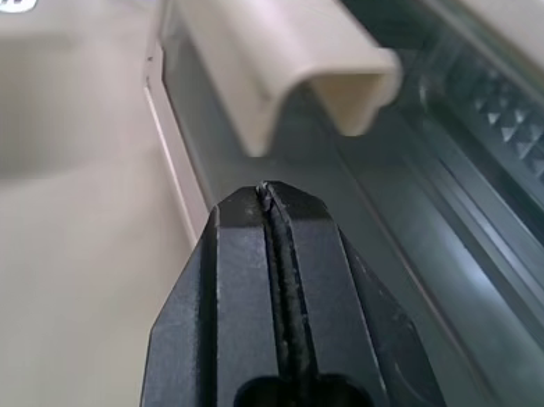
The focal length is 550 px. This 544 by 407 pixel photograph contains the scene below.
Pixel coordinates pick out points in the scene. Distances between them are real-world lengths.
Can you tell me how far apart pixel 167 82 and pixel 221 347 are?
0.240 metres

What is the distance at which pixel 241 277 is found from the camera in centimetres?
6.9

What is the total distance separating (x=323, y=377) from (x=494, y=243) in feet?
0.863

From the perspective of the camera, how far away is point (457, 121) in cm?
32.6

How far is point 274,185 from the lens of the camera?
0.301ft

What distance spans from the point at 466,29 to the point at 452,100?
22.2 centimetres

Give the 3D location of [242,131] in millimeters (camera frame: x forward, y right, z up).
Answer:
(125, -7, 17)

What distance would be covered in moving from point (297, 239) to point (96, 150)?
10.28 inches

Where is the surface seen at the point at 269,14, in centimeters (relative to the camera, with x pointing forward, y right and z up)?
(11.9, -0.1, 4.2)

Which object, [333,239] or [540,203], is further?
[540,203]

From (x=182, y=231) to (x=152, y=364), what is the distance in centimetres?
22.4

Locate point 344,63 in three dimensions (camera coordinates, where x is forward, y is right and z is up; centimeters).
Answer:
(9.8, 1.3, 2.5)

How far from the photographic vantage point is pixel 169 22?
0.271 meters

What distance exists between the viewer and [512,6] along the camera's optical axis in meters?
0.105

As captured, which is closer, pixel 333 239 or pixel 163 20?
pixel 333 239

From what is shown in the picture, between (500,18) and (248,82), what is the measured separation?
5.2 centimetres

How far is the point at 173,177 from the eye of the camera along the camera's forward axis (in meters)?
0.268

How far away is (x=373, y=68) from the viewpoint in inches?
3.92

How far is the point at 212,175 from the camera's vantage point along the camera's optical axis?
0.254m

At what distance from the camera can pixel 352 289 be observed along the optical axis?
6.9 cm

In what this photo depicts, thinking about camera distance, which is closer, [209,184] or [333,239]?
[333,239]
